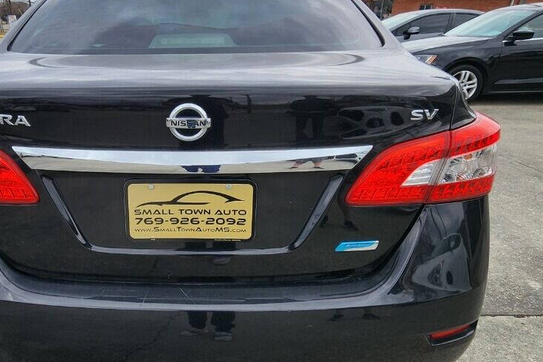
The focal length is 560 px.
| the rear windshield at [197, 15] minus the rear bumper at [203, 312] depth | 2 feet. |
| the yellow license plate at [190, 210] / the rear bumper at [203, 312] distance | 1 foot. |
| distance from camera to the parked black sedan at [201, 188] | 5 feet. |
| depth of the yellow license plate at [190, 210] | 5 feet. |
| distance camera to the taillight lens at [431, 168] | 5 feet. |
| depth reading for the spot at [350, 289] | 5 feet. |
